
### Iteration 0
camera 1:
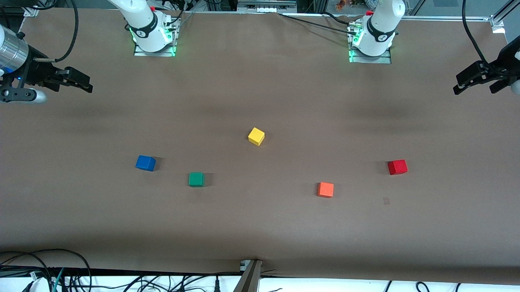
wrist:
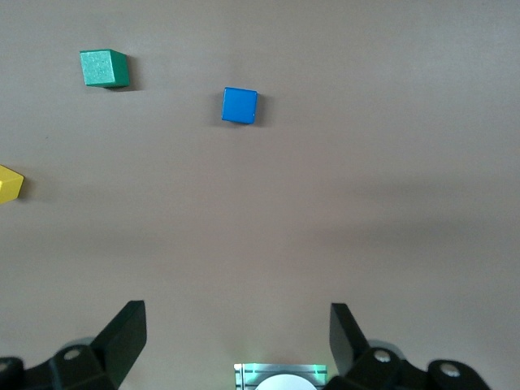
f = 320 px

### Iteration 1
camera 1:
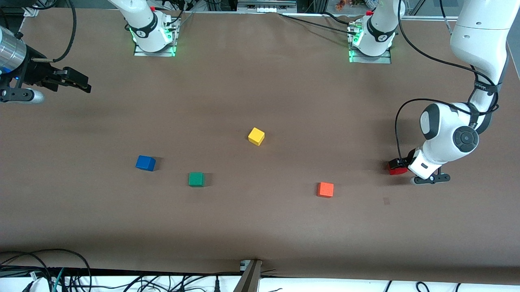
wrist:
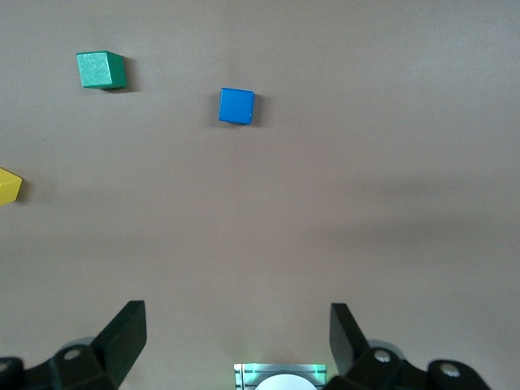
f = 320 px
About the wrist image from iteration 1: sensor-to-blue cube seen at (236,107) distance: 483 millimetres
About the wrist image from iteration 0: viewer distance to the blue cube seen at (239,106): 482 millimetres
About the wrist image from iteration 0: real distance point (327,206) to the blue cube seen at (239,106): 234 millimetres
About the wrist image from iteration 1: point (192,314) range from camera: 637 millimetres
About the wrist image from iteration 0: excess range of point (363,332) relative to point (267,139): 93 millimetres
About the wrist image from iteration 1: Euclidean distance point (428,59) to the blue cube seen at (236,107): 316 millimetres
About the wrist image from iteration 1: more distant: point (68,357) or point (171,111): point (171,111)
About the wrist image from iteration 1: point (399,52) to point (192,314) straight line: 610 millimetres
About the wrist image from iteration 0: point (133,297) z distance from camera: 631 millimetres
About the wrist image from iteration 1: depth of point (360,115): 525 millimetres
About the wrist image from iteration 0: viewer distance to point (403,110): 520 millimetres
